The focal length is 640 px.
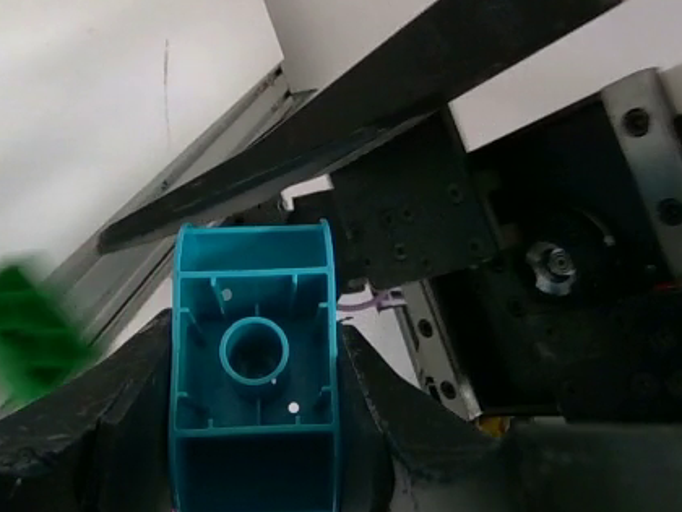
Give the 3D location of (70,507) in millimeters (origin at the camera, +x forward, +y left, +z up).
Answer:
(67, 29, -28)

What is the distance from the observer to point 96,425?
0.08 meters

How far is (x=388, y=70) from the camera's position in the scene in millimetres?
145

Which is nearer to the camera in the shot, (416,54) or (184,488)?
(184,488)

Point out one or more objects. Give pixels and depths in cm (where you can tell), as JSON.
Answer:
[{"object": "green brick", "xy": [21, 329]}, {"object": "teal brick", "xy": [252, 353], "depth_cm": 13.5}]

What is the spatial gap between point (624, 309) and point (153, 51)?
0.47 metres

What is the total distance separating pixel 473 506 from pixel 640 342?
0.406 feet

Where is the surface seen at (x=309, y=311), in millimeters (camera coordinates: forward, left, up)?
(139, 7, -12)

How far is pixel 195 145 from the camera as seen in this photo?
0.56 m

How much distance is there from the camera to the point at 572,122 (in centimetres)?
16.3

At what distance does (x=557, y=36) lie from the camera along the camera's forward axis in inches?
5.18

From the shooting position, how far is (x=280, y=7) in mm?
756

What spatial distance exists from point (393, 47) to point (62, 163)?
33.6 cm

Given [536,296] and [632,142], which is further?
[536,296]

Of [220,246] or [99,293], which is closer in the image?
[220,246]

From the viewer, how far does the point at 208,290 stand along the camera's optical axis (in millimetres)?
131

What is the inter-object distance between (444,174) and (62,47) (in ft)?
1.17

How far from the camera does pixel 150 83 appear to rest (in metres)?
0.51
